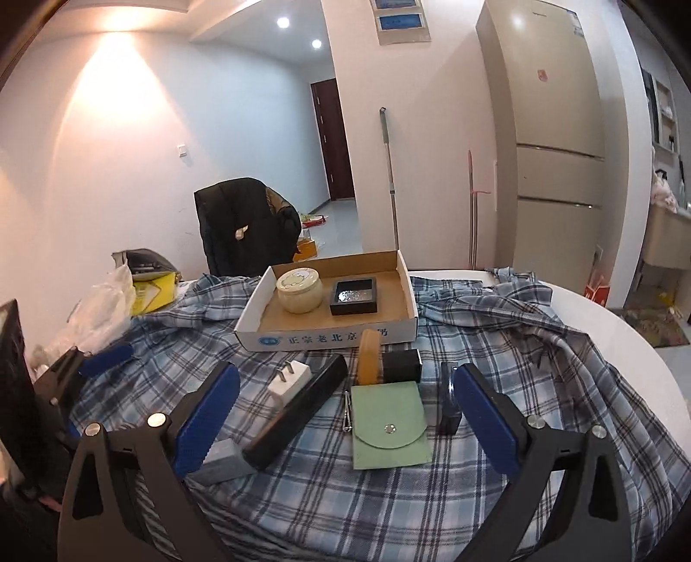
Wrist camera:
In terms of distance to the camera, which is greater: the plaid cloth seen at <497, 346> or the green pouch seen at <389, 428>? The plaid cloth is the more distant one.
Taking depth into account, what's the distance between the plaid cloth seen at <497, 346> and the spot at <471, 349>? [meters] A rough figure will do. I get 0.04m.
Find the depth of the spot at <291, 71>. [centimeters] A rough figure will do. Roughly 292cm from the viewpoint.
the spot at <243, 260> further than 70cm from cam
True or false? true
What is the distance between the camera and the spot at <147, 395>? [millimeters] I'd say 286mm.
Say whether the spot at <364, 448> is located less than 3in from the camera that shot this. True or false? false
